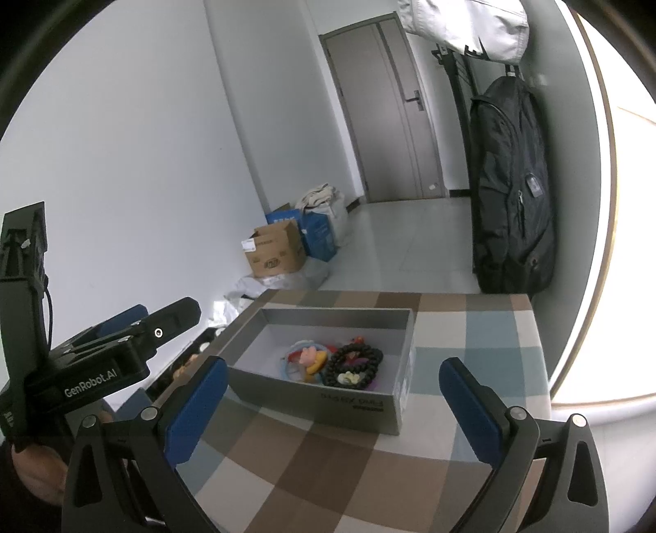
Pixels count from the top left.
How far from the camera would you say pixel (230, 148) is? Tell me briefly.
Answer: The camera is 114.6 centimeters from pixel (230, 148).
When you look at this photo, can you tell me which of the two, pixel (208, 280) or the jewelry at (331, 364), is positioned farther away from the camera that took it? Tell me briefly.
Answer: Probably pixel (208, 280).
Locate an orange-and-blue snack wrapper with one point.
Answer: This image doesn't seem to have an orange-and-blue snack wrapper in it.
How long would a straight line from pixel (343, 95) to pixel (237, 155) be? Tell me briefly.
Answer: ~156.1 centimeters
